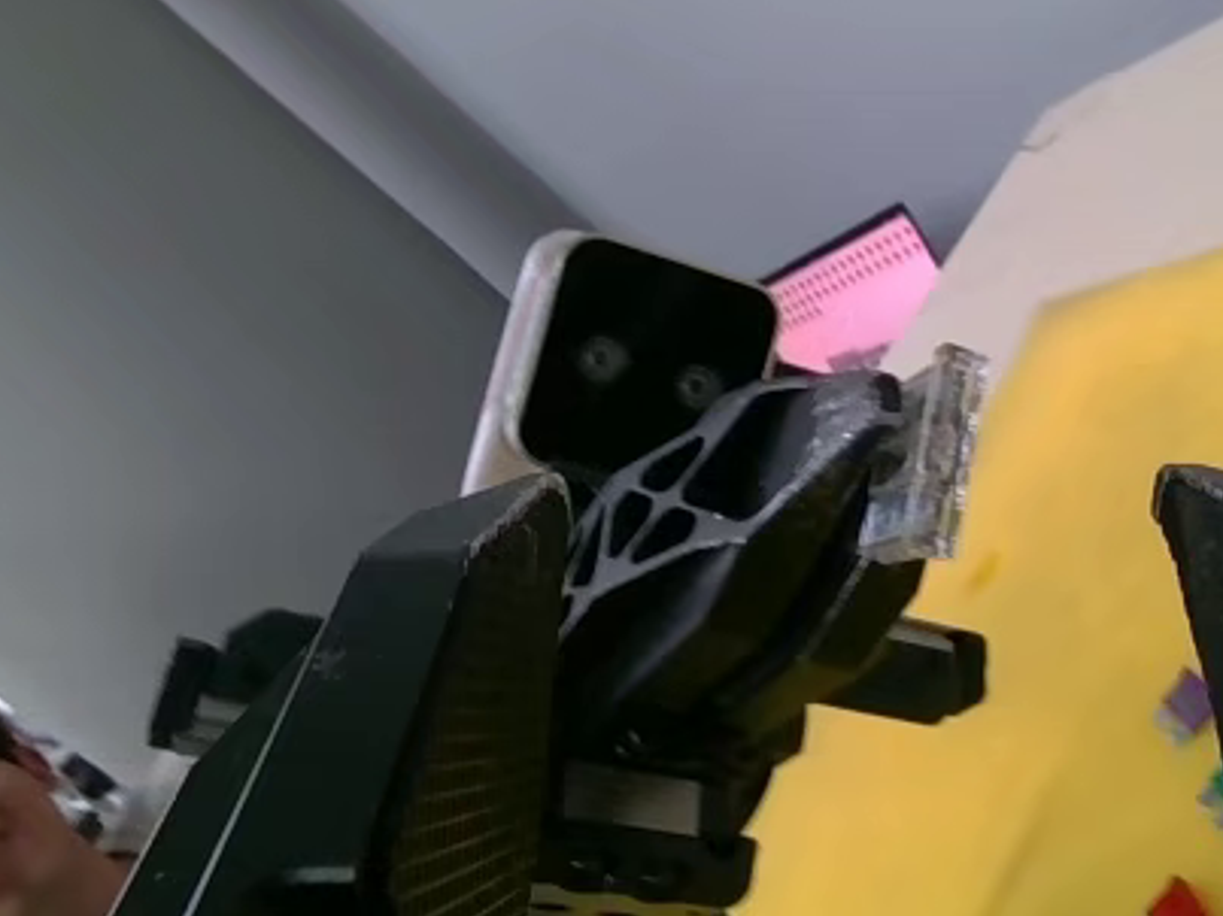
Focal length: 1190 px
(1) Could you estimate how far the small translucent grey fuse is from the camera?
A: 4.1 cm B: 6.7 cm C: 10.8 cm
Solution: C
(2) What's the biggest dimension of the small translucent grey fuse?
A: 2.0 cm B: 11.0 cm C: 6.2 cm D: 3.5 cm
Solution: A
